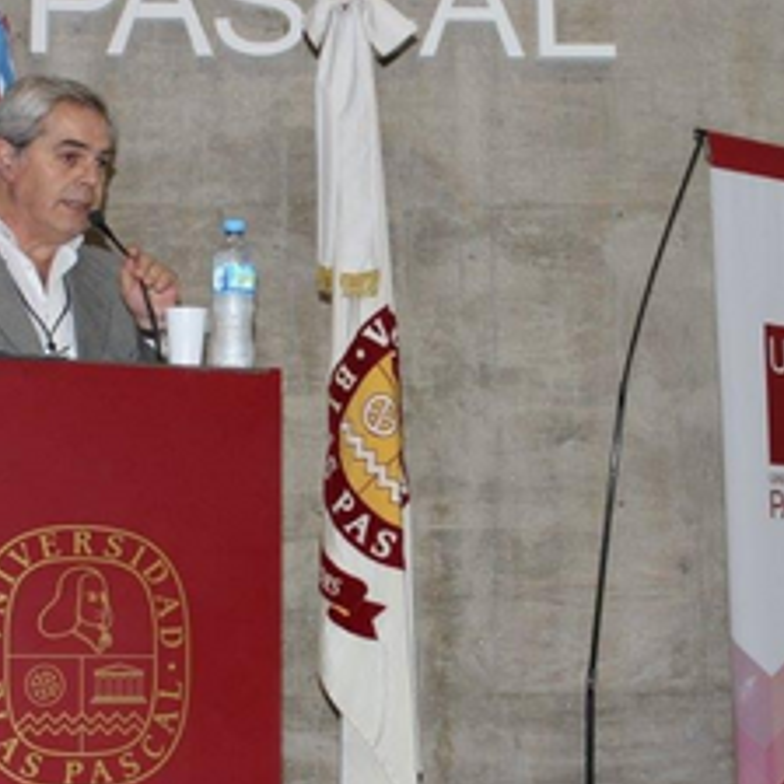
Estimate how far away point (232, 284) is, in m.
3.629
